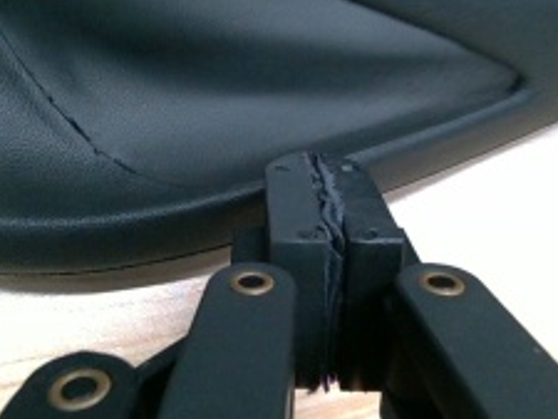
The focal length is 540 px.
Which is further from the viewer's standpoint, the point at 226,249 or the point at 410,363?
the point at 226,249

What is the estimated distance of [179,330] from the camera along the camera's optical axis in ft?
0.40

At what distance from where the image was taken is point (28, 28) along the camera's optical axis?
110mm

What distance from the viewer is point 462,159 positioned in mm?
151

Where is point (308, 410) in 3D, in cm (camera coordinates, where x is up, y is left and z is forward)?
(-4.6, -0.7, 12.4)

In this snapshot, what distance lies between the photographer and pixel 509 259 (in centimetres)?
14.8

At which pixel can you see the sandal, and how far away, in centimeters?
(167, 53), 11.6 centimeters

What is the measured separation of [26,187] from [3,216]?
15 millimetres

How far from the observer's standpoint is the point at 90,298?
117mm

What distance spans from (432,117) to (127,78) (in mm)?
71

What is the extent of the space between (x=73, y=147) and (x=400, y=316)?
0.07 m

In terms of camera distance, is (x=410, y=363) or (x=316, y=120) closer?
(x=410, y=363)

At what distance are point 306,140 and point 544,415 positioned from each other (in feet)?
0.26

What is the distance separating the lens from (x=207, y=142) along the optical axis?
11.1cm

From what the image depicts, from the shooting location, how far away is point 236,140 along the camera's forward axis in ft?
0.37

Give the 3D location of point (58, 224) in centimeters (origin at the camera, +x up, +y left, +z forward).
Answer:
(-0.3, 4.6, 11.1)

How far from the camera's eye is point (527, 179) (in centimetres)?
15.5

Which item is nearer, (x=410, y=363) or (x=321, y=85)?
(x=410, y=363)
